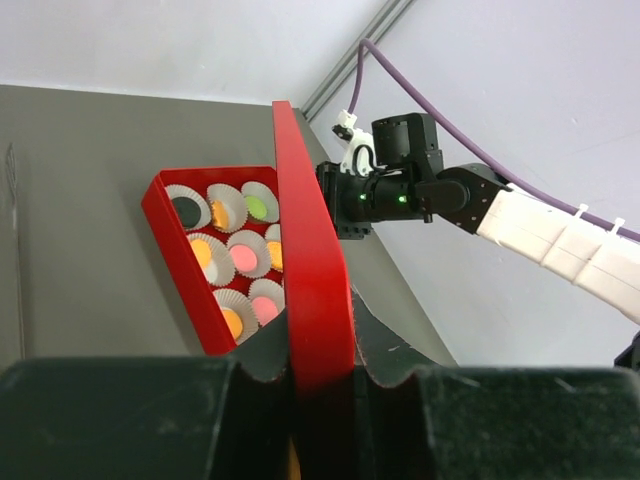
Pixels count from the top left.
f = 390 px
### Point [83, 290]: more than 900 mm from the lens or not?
nope

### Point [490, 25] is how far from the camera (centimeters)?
The depth is 66.2 cm.

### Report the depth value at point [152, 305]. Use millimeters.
It's 459 mm away.

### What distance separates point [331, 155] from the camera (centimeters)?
Its depth is about 92.2 cm.

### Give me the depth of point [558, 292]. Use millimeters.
Maybe 680 mm.

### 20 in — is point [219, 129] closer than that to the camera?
nope

